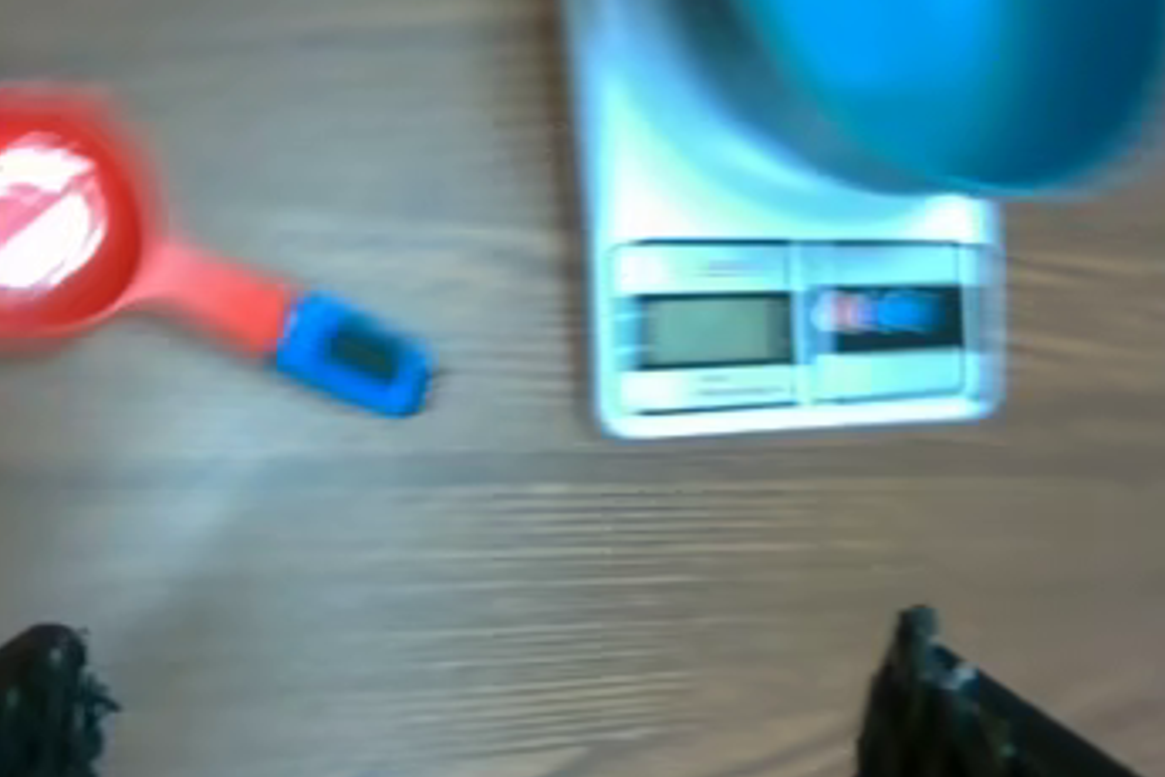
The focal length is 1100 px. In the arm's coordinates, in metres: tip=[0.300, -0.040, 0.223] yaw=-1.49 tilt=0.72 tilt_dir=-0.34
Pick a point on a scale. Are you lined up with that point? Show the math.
Scale: pixel (798, 285)
Where the gripper would land if lowered straight down: (210, 562)
Error right in the image: about 0.184 m
Error up in the image: about 0.090 m
Image right, in the arm's axes = (cos(yaw), sin(yaw)) = (cos(-1.49), sin(-1.49)) = (0.081, -0.997)
Image up, in the arm's axes = (-sin(yaw), cos(yaw)) = (0.997, 0.081)
Move = error right * image right + error up * image up = 0.184 * (0.081, -0.997) + 0.090 * (0.997, 0.081) = (0.105, -0.176) m
Goal = tip + move = (0.300, -0.040) + (0.105, -0.176) = (0.405, -0.216) m
Distance to move = sqrt(0.105^2 + (-0.176)^2) = 0.205 m
Lined up (within 0.02 m)? 0.205 >= 0.02, so no
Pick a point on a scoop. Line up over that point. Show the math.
Scoop: pixel (38, 251)
Where the gripper would land if lowered straight down: (210, 562)
Error right in the image: about -0.052 m
Error up in the image: about 0.080 m
Image right, in the arm's axes = (cos(yaw), sin(yaw)) = (cos(-1.49), sin(-1.49)) = (0.081, -0.997)
Image up, in the arm's axes = (-sin(yaw), cos(yaw)) = (0.997, 0.081)
Move = error right * image right + error up * image up = -0.052 * (0.081, -0.997) + 0.080 * (0.997, 0.081) = (0.076, 0.058) m
Goal = tip + move = (0.300, -0.040) + (0.076, 0.058) = (0.376, 0.018) m
Distance to move = sqrt(0.076^2 + 0.058^2) = 0.096 m
Lined up already (within 0.02 m)? 0.096 >= 0.02, so no
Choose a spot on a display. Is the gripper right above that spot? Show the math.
Display: pixel (707, 332)
Where the gripper would land if lowered straight down: (210, 562)
Error right in the image: about 0.150 m
Error up in the image: about 0.072 m
Image right, in the arm's axes = (cos(yaw), sin(yaw)) = (cos(-1.49), sin(-1.49)) = (0.081, -0.997)
Image up, in the arm's axes = (-sin(yaw), cos(yaw)) = (0.997, 0.081)
Move = error right * image right + error up * image up = 0.150 * (0.081, -0.997) + 0.072 * (0.997, 0.081) = (0.084, -0.144) m
Goal = tip + move = (0.300, -0.040) + (0.084, -0.144) = (0.384, -0.184) m
Distance to move = sqrt(0.084^2 + (-0.144)^2) = 0.167 m
Lined up (within 0.02 m)? 0.167 >= 0.02, so no
